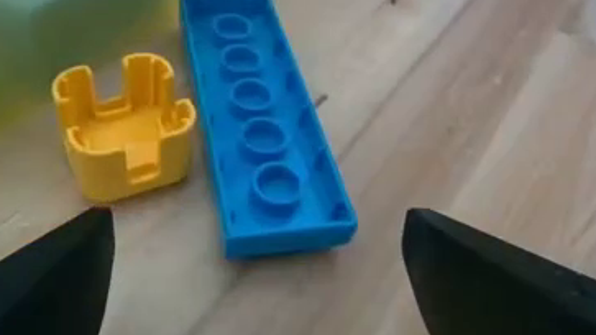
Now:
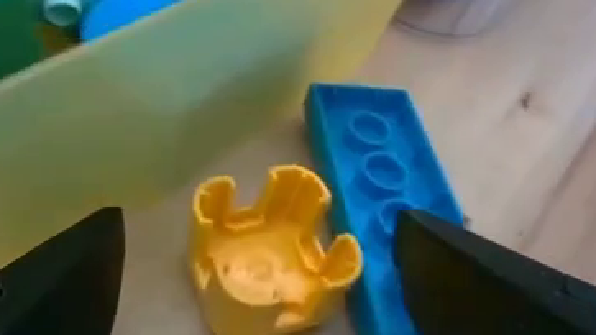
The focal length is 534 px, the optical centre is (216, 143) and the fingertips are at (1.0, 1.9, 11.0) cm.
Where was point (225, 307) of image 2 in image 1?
[83, 166]
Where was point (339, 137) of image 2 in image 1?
[203, 36]
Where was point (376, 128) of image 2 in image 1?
[239, 27]
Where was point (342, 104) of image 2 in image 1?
[208, 10]
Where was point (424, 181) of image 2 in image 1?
[278, 64]
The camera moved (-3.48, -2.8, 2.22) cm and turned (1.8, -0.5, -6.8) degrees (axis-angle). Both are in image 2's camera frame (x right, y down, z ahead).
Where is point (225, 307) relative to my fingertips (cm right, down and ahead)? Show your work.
Match in image 1: (83, 166)
Lens distortion: small
With the camera's turn undone = (83, 166) rotated by (-1.8, 0.5, 6.8) degrees = (85, 167)
Disparity in x = 85 − 225 = -140 px
Pixels from centre = 85 − 216 = -131 px
Depth = (focal length × move right − pixels from centre × move ahead) / disparity = (534 × (-3.48) − (-131) × 2.22) / (-140) = (-1858.32 − (-290.82)) / (-140) = -1567.5 / (-140) = 11.2 cm
Right of the camera = (x − centre x) × depth / focal length = (225 − 216) × 11.2 / 534 = 0.2 cm
Down from the camera = (y − centre y) × depth / focal length = (307 − 143) × 11.2 / 534 = 3.4 cm
From the fingertips = (right, down, depth) − fingertips = (0.2, 3.4, 11.2) − (1.0, 1.9, 11.0) = (-0.8, 1.5, 0.2) cm
Between the fingers? maybe
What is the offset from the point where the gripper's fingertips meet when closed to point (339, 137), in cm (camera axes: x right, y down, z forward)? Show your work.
Match in image 1: (203, 36)
Lens distortion: small
With the camera's turn undone = (203, 36) rotated by (-1.8, 0.5, 6.8) degrees = (219, 53)
Disparity in x = 219 − 339 = -120 px
Pixels from centre = 219 − 216 = 3 px
Depth = (focal length × move right − pixels from centre × move ahead) / disparity = (534 × (-3.48) − 3 × 2.22) / (-120) = (-1858.32 − 6.66) / (-120) = -1864.98 / (-120) = 15.5 cm
Right of the camera = (x − centre x) × depth / focal length = (339 − 216) × 15.5 / 534 = 3.6 cm
Down from the camera = (y − centre y) × depth / focal length = (137 − 143) × 15.5 / 534 = -0.2 cm
From the fingertips = (right, down, depth) − fingertips = (3.6, -0.2, 15.5) − (1.0, 1.9, 11.0) = (2.6, -2.1, 4.5) cm
Between the fingers? no
